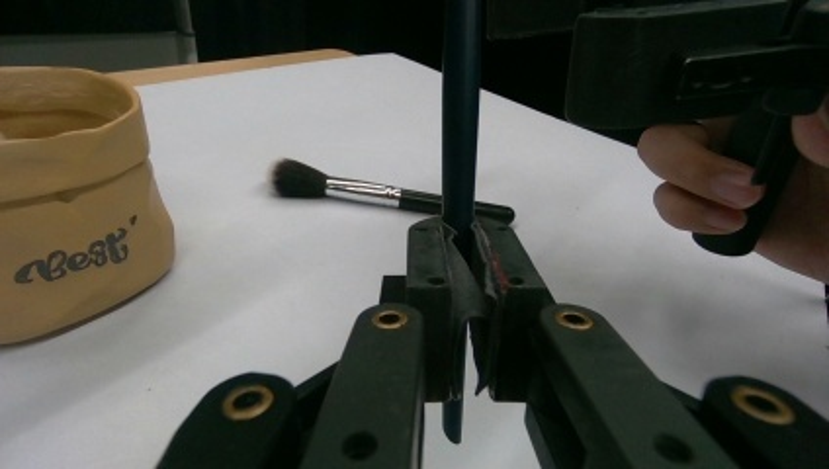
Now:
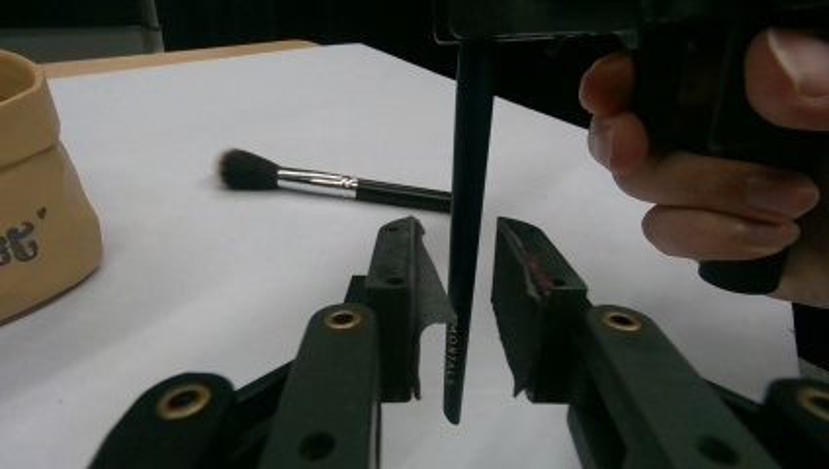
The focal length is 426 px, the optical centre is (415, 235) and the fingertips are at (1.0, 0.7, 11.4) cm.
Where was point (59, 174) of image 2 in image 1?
[146, 187]
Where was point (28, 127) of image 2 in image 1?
[126, 146]
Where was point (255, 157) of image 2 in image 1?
[305, 167]
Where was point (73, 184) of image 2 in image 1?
[155, 195]
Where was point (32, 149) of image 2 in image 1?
[127, 165]
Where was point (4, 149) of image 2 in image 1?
[109, 165]
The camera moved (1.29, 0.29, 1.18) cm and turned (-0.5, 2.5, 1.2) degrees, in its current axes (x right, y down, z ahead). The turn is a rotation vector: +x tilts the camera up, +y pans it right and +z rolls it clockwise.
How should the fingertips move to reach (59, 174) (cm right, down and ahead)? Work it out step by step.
In image 1: (146, 187)
Lens distortion: small
Without the rotation = (146, 187) rotated by (0.5, -2.5, -1.2) degrees = (118, 188)
Disparity in x = 118 − 59 = 59 px
Pixels from centre = 118 − 415 = -297 px
Depth = (focal length × move right − pixels from centre × move ahead) / disparity = (426 × 1.29 − (-297) × 1.18) / 59 = (549.54 − (-350.46)) / 59 = 900 / 59 = 15.3 cm
Right of the camera = (x − centre x) × depth / focal length = (59 − 415) × 15.3 / 426 = -12.8 cm
Down from the camera = (y − centre y) × depth / focal length = (174 − 235) × 15.3 / 426 = -2.2 cm
From the fingertips = (right, down, depth) − fingertips = (-12.8, -2.2, 15.3) − (1.0, 0.7, 11.4) = (-13.8, -2.9, 3.9) cm
Between the fingers? no
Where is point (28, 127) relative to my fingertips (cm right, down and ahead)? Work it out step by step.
In image 1: (126, 146)
Lens distortion: small
Without the rotation = (126, 146) rotated by (0.5, -2.5, -1.2) degrees = (96, 146)
Disparity in x = 96 − 28 = 68 px
Pixels from centre = 96 − 415 = -319 px
Depth = (focal length × move right − pixels from centre × move ahead) / disparity = (426 × 1.29 − (-319) × 1.18) / 68 = (549.54 − (-376.42)) / 68 = 925.96 / 68 = 13.6 cm
Right of the camera ≈ -12.5 cm
Down from the camera ≈ -3.5 cm
From the fingertips = (right, down, depth) − fingertips = (-12.5, -3.5, 13.6) − (1.0, 0.7, 11.4) = (-13.5, -4.2, 2.2) cm
Between the fingers? no
